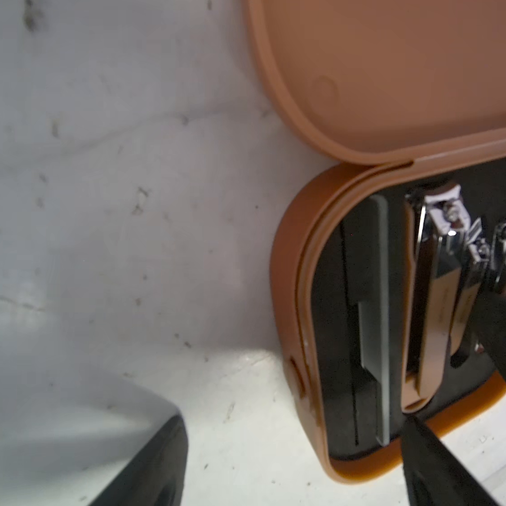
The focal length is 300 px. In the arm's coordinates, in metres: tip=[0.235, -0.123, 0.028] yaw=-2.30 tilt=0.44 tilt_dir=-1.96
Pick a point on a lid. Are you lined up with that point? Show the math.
Lid: at (392, 79)
Where the gripper would land: (280, 397)
Offset right in the image ~ 0.027 m
Offset up in the image ~ 0.095 m
Image right, in the arm's axes = (cos(yaw), sin(yaw)) = (cos(-2.30), sin(-2.30)) = (-0.666, -0.746)
Image up, in the arm's axes = (-sin(yaw), cos(yaw)) = (0.746, -0.666)
Move = offset right * image right + offset up * image up = 0.027 * (-0.666, -0.746) + 0.095 * (0.746, -0.666) = (0.053, -0.083) m
New position = tip + move = (0.235, -0.123) + (0.053, -0.083) = (0.288, -0.206) m
Distance to move = sqrt(0.053**2 + (-0.083)**2) = 0.098 m
Lined up (within 0.02 m)? 0.098 >= 0.02, so no
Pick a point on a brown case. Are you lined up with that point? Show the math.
Brown case: at (419, 86)
Where the gripper would land: (280, 397)
Offset right in the image ~ 0.035 m
Offset up in the image ~ 0.093 m
Image right, in the arm's axes = (cos(yaw), sin(yaw)) = (cos(-2.30), sin(-2.30)) = (-0.666, -0.746)
Image up, in the arm's axes = (-sin(yaw), cos(yaw)) = (0.746, -0.666)
Move = offset right * image right + offset up * image up = 0.035 * (-0.666, -0.746) + 0.093 * (0.746, -0.666) = (0.046, -0.088) m
New position = tip + move = (0.235, -0.123) + (0.046, -0.088) = (0.281, -0.211) m
Distance to move = sqrt(0.046**2 + (-0.088)**2) = 0.099 m
Lined up (within 0.02 m)? 0.099 >= 0.02, so no
